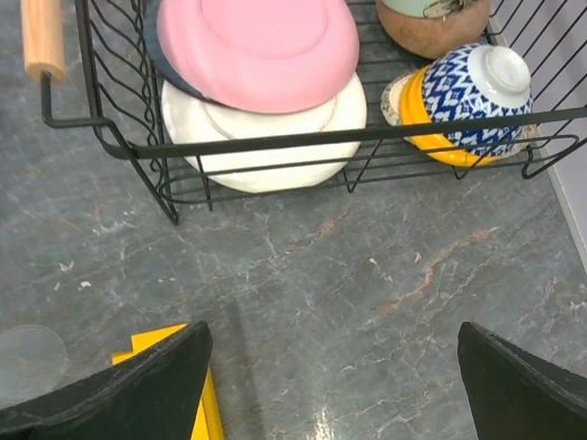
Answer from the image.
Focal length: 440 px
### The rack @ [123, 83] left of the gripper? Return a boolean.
True

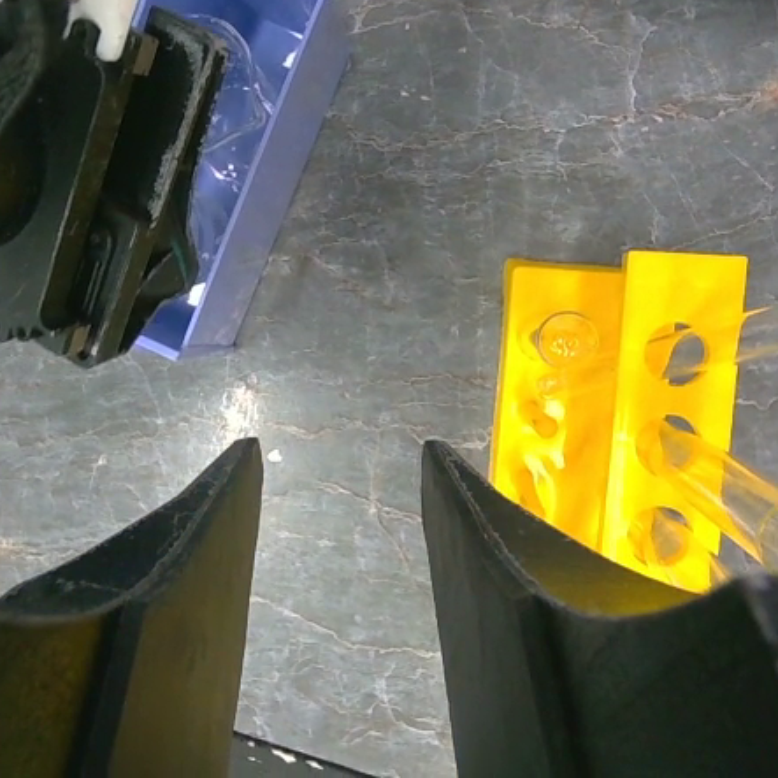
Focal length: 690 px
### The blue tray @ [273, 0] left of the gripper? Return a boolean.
True

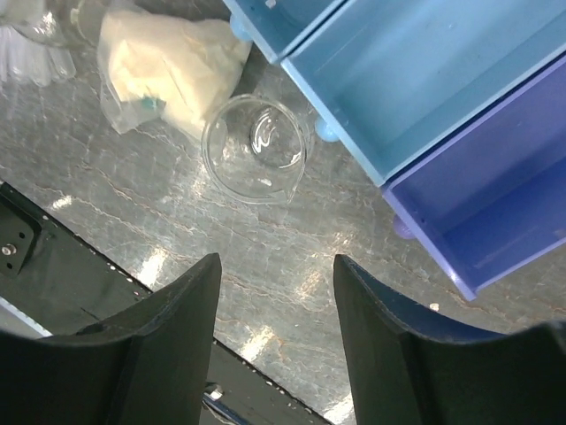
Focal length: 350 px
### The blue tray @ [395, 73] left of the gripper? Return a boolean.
False

